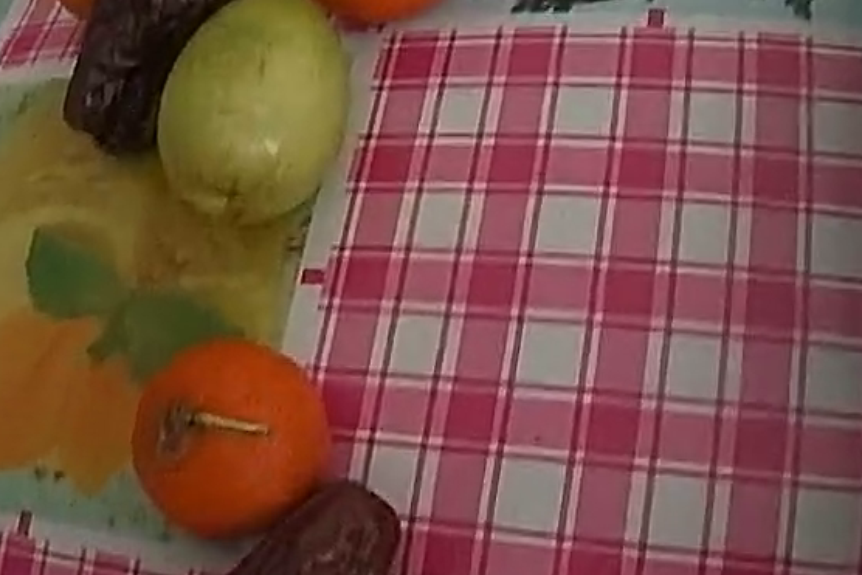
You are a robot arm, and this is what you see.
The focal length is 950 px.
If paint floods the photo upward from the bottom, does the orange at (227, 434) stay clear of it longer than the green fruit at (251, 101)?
No
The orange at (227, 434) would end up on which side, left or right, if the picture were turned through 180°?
Right
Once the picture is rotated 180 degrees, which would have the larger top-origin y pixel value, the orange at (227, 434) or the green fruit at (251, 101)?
The green fruit
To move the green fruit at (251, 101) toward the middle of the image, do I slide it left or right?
Right
